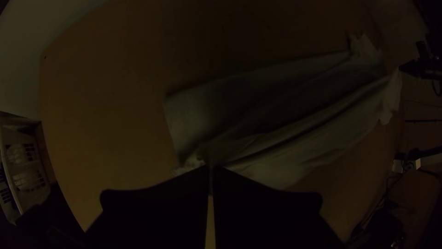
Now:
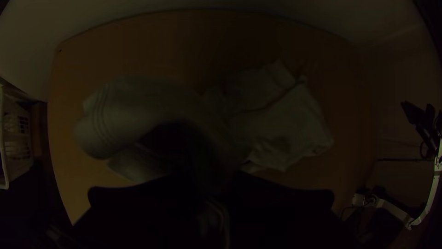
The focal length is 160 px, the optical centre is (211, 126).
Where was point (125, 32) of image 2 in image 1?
[125, 8]
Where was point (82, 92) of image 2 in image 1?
[81, 94]
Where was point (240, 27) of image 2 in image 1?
out of view
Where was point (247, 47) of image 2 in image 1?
[284, 7]
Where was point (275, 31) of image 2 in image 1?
out of view
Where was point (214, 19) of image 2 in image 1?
out of view
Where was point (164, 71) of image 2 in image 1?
[193, 41]
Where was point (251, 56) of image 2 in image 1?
[291, 16]
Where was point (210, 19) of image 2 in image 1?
out of view
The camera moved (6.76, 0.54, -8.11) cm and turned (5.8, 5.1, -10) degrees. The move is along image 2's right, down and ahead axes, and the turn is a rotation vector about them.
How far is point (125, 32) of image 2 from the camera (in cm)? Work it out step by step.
Match in image 1: (125, 8)
Lens distortion: too large to triangulate
Estimated depth: about 27.5 cm
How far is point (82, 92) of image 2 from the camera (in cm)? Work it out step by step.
Match in image 1: (81, 94)
Lens distortion: too large to triangulate
Estimated depth: about 24.8 cm
